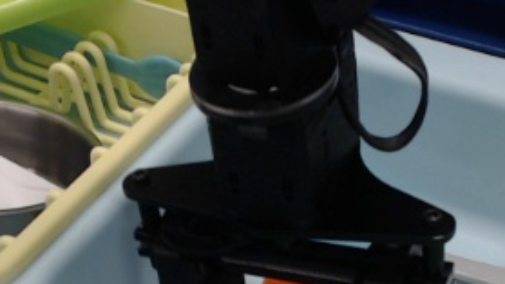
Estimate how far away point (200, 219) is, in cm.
34.4
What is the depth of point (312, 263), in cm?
32.8
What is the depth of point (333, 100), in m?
0.306
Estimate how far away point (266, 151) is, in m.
0.295
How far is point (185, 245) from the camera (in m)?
0.337
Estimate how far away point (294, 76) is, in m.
0.277
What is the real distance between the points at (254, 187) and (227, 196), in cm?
1.0
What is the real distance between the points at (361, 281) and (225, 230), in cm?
4.9
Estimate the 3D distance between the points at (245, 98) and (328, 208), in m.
0.049
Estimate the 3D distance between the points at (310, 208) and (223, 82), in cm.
4.4
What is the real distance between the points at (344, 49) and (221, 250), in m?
0.072
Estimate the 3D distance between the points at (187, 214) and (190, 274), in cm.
1.9
